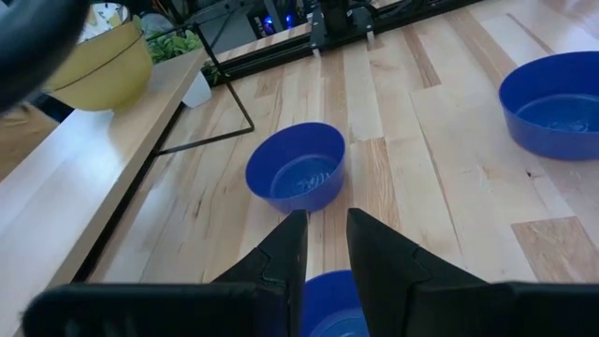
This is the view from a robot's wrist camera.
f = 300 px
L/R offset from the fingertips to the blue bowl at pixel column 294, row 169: Left by 2.1 centimetres.
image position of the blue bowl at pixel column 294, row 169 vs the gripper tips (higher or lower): Higher.
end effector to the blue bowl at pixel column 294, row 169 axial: 28.0 centimetres.
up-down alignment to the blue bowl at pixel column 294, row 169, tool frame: Down by 7.9 centimetres.
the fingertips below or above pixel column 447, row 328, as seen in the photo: Above.
